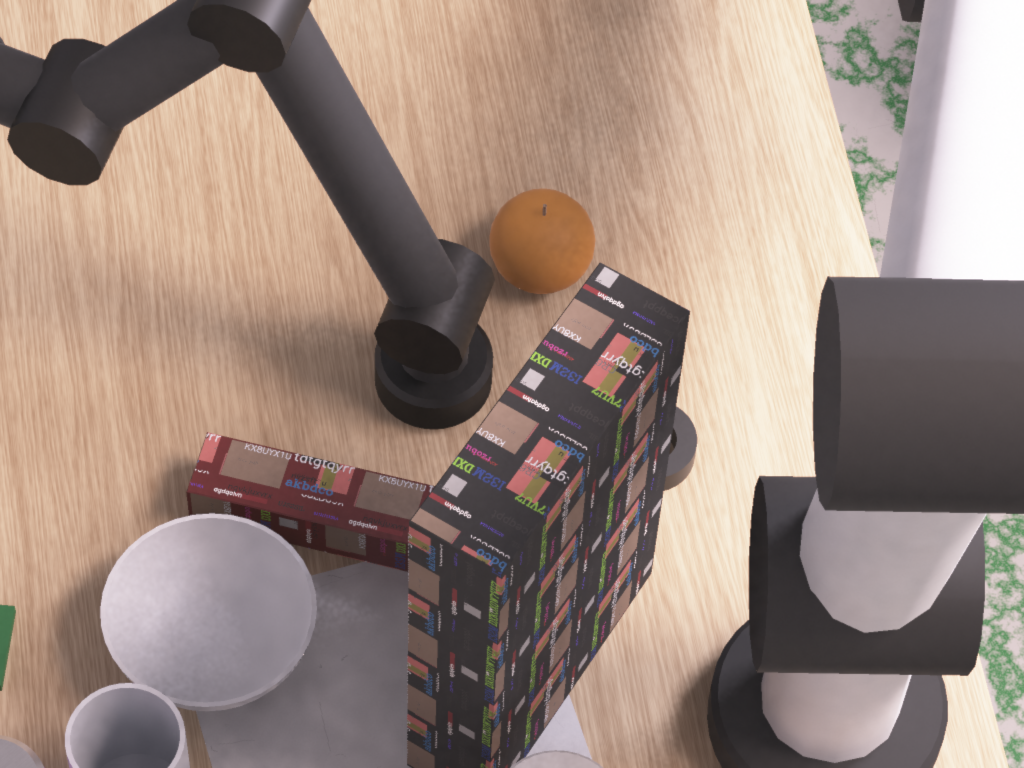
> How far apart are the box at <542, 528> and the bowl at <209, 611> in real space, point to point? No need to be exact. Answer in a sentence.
The segment joining the box at <542, 528> and the bowl at <209, 611> has a length of 0.4m.
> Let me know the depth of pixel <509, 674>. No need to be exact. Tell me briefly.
The camera's distance to pixel <509, 674> comes out to 1.8m.
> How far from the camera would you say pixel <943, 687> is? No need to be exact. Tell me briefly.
Along the camera's viewing axis, pixel <943, 687> is 2.0m out.
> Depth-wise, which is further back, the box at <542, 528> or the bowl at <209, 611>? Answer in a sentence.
Comparing the box at <542, 528> with the bowl at <209, 611>, the object at greater depth is the bowl.
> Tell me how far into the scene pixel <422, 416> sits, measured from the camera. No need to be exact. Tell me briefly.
In this image, the depth of pixel <422, 416> is roughly 2.1m.
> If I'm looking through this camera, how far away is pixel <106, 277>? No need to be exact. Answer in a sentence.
Judging by eye, pixel <106, 277> is 2.1m from the camera.
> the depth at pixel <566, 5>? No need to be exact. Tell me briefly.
The z-distance from the camera to pixel <566, 5> is 2.3m.
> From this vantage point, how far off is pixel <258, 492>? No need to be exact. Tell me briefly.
Pixel <258, 492> sits 2.0m from the camera.
